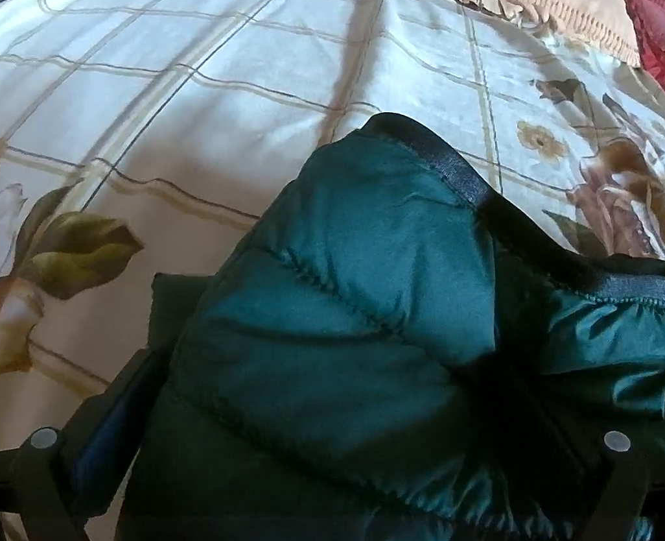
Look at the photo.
Operator: How far would I have to move to get from point column 23, row 224 to the bed at column 202, row 72 in a straight line? No need to be exact. Answer in a sentence.
Robot: The actual distance between point column 23, row 224 and the bed at column 202, row 72 is close to 15 centimeters.
Operator: Please identify which of the bed at column 202, row 72 and the green puffer jacket at column 365, row 409 is nearest the camera. Answer in a sentence.
Robot: Of the bed at column 202, row 72 and the green puffer jacket at column 365, row 409, nearest the camera position is the green puffer jacket.
Operator: What depth would a depth sensor at the camera report for point column 23, row 224? No need to be exact. Answer in a sentence.
Robot: In this image, the depth of point column 23, row 224 is roughly 16 centimeters.
Operator: In terms of depth, which comes first from the camera: point column 159, row 106 or point column 552, row 340? Answer in a sentence.
Robot: Of point column 159, row 106 and point column 552, row 340, the shallower in depth is point column 552, row 340.
Operator: Using depth, how far is the green puffer jacket at column 365, row 409 from point column 124, row 204? No need to be exact. Answer in a sentence.
Robot: Going straight from the green puffer jacket at column 365, row 409 to point column 124, row 204 covers 15 centimeters.
Operator: Quick sanity check: point column 24, row 2 more than 48 centimeters out from the camera?
Robot: no
Operator: Compared with point column 116, row 368, is point column 115, row 163 farther from the camera?
Robot: yes
Operator: Looking at this photo, what's the depth of point column 124, row 204? No need to be exact. Answer in a sentence.
Robot: From the lens, point column 124, row 204 is about 17 centimeters away.
